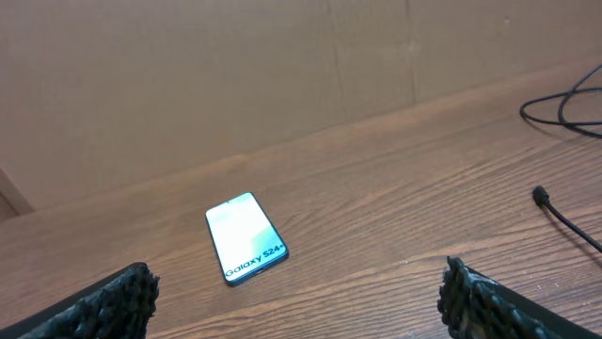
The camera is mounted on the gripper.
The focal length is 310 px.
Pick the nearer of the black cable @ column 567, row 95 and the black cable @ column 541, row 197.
That would be the black cable @ column 541, row 197.

